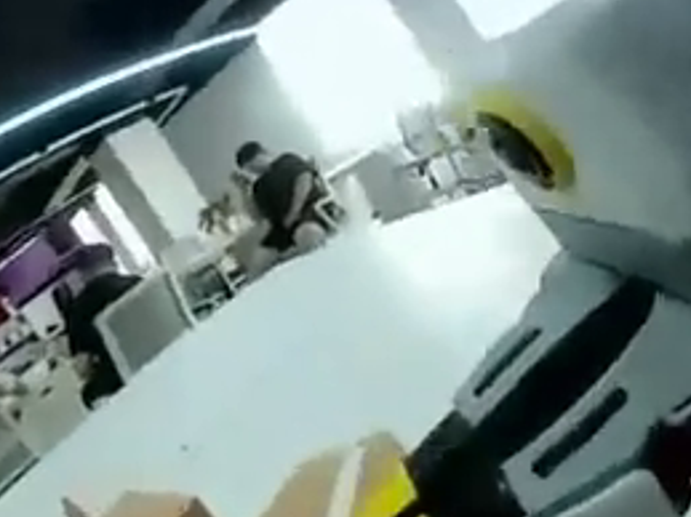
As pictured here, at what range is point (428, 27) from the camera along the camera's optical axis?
4567 mm

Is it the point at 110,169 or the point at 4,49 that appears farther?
the point at 110,169

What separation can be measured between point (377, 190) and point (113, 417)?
437.7cm

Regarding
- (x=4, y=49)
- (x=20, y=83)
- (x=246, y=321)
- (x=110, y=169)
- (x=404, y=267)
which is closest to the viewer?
(x=404, y=267)

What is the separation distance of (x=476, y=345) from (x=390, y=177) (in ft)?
15.27

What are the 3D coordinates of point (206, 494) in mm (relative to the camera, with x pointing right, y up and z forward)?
(-103, -174, 384)

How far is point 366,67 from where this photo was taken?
4.99m

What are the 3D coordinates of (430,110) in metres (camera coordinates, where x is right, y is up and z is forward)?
(0.741, 1.306, 4.745)

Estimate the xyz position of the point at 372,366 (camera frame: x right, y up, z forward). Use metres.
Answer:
(0.022, -0.088, 0.455)

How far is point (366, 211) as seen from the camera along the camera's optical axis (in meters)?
4.99

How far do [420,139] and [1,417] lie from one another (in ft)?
12.64

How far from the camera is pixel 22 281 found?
117.25 inches

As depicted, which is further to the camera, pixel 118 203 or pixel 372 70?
pixel 118 203

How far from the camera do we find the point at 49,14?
2.89 meters

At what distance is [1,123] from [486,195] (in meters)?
4.00

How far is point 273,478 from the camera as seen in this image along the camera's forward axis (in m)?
0.36

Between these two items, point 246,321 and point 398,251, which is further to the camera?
point 246,321

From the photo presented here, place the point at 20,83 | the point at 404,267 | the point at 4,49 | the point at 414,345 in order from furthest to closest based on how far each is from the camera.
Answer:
the point at 20,83 > the point at 4,49 > the point at 404,267 > the point at 414,345

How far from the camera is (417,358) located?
429mm

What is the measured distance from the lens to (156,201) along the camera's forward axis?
577.1 cm

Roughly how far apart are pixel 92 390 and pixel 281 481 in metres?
2.58

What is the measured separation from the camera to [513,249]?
556mm

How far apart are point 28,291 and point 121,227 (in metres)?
2.79
